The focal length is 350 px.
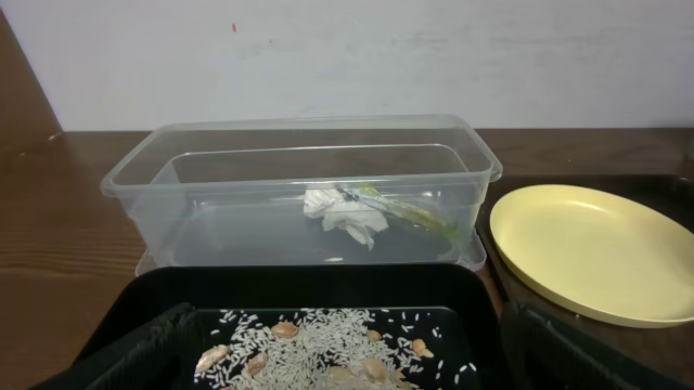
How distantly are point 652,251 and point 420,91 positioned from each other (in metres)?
0.36

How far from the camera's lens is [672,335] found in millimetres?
261

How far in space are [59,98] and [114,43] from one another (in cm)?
15.4

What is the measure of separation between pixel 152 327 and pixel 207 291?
0.22 metres

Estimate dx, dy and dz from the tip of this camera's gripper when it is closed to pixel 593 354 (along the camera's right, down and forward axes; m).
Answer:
(0.045, -0.005, -0.032)

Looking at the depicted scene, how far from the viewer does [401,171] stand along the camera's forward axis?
0.39 m

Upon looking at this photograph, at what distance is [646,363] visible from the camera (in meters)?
0.24

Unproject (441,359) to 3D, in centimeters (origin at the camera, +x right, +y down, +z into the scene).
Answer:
(6.5, 11.5, 24.8)

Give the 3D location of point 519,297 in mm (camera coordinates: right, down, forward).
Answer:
(142, 85, 292)

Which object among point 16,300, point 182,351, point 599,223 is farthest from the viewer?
point 599,223

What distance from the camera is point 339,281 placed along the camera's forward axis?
277 mm

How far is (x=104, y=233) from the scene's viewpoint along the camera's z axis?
0.38m

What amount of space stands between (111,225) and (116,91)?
11.94 inches

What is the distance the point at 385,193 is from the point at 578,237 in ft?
0.73

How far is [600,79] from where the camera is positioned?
54.2cm

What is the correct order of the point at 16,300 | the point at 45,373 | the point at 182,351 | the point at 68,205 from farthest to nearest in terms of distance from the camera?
the point at 68,205 → the point at 16,300 → the point at 45,373 → the point at 182,351

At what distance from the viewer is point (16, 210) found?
420 mm

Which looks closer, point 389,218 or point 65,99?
point 389,218

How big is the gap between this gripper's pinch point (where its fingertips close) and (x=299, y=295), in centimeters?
19.6

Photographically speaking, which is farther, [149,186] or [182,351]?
[149,186]

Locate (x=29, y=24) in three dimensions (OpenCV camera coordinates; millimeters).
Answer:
(-481, -259, 526)

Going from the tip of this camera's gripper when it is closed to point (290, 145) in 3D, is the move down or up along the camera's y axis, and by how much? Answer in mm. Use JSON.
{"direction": "up", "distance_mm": 88}

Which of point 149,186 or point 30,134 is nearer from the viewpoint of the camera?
point 149,186

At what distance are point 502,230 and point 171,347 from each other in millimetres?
328

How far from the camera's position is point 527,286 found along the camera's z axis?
0.992 ft

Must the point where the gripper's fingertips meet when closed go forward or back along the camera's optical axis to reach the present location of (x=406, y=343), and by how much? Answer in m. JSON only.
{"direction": "forward", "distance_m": 0.163}

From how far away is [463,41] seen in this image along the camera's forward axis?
1.701 feet
